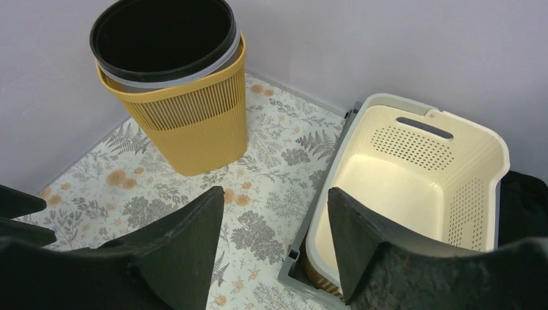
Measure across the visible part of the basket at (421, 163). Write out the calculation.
Actual size: about 27.5 cm
Opposite edges: (325, 181), (495, 238)
Apparent size = sqrt((495 - 325)^2 + (238 - 181)^2) = 179 px
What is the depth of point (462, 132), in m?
0.530
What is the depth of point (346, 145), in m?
0.499
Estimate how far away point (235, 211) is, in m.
0.637
